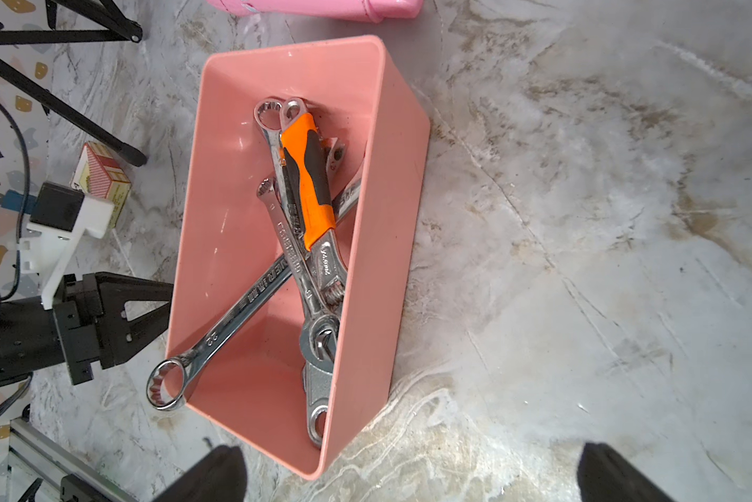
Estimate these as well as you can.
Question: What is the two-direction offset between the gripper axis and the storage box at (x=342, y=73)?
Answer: Left 5cm and up 9cm

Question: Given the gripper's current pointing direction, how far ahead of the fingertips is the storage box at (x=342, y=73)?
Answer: Around 20cm

